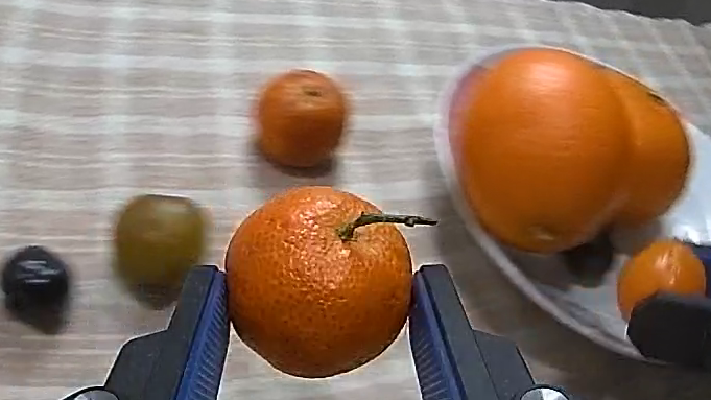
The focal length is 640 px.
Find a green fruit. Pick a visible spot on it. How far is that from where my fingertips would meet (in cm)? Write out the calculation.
Where the fingertips would meet: pixel (318, 285), depth ≈ 13.1 cm
Green fruit: pixel (161, 233), depth ≈ 19.2 cm
Ahead = object depth - fingertip depth = 19.2 - 13.1 = 6.1 cm
Right of the fingertips ≈ -4.9 cm
Down from the fingertips ≈ 0.1 cm
Straight-line distance = √(ahead² + right² + down²) = √(6.1² + (-4.9)² + 0.1²) = 7.8 cm
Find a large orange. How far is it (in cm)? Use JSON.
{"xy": [538, 124], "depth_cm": 19.5}
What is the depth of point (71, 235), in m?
0.210
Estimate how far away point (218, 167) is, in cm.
25.0
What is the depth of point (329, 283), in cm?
10.5
